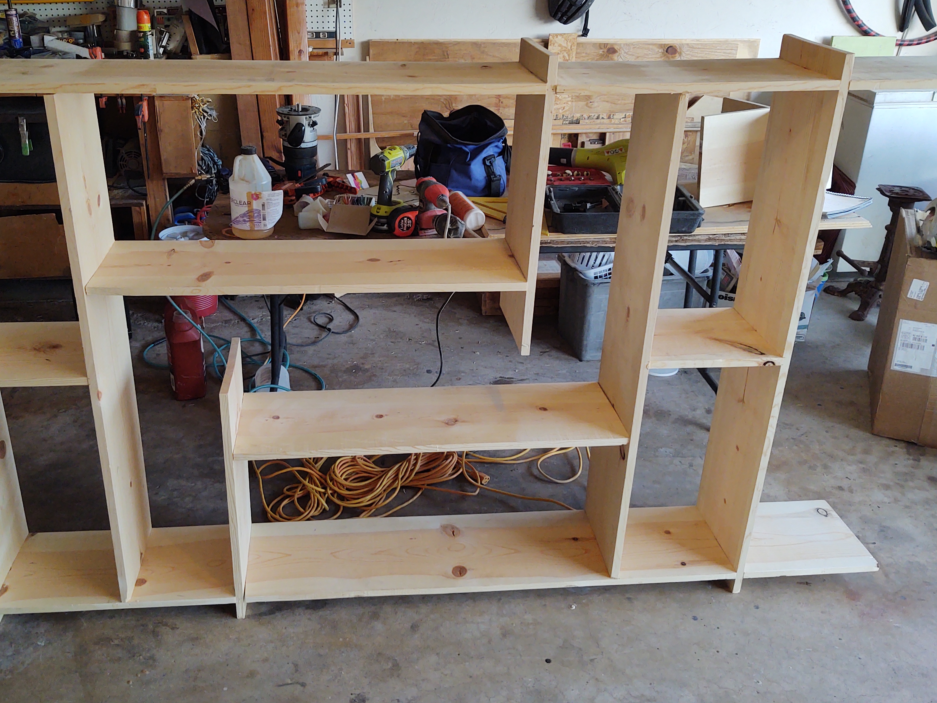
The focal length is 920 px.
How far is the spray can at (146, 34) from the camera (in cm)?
403.0
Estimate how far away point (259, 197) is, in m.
2.59
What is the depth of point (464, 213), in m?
2.72
